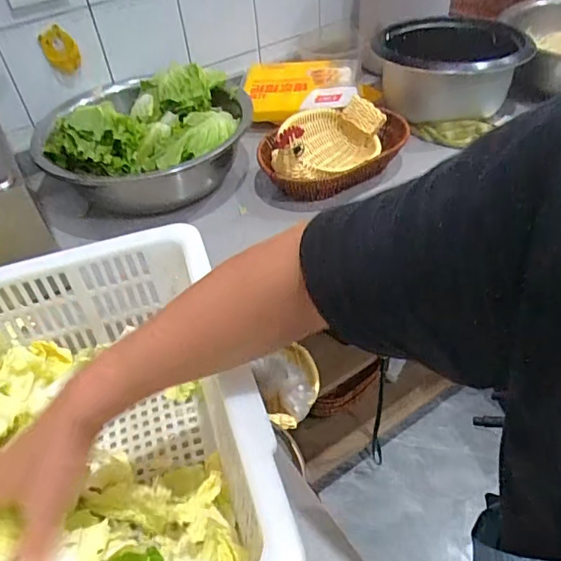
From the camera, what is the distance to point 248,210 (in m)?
0.729

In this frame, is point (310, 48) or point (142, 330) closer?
point (142, 330)

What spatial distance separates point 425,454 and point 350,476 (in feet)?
0.644

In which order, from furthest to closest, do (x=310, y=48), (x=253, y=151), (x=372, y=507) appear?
(x=372, y=507) > (x=310, y=48) > (x=253, y=151)

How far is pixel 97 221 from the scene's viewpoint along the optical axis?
0.759 m

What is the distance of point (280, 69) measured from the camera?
0.948 metres

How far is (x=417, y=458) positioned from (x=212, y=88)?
965mm

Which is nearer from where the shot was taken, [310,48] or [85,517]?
[85,517]

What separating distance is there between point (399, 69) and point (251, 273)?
0.582 metres

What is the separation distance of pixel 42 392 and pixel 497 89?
0.774m

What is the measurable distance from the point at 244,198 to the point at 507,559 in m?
0.594

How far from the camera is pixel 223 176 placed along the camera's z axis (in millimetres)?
775

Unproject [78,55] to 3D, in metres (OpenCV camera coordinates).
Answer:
(-0.332, -0.369, 0.833)

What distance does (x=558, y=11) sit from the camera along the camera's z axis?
0.980 meters

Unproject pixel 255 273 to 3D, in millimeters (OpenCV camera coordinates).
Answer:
(-16, -4, 321)

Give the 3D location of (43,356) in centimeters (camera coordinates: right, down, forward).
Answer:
(-25.5, 8.1, 54.4)

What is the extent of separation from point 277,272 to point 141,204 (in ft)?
1.621

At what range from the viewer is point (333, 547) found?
1.372ft

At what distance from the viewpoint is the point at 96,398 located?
0.335m

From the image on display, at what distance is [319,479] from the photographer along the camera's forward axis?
3.871ft

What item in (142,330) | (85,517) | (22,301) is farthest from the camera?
(22,301)

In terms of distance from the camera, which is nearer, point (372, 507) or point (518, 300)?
point (518, 300)

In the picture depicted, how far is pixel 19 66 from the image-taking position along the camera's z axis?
0.807 m
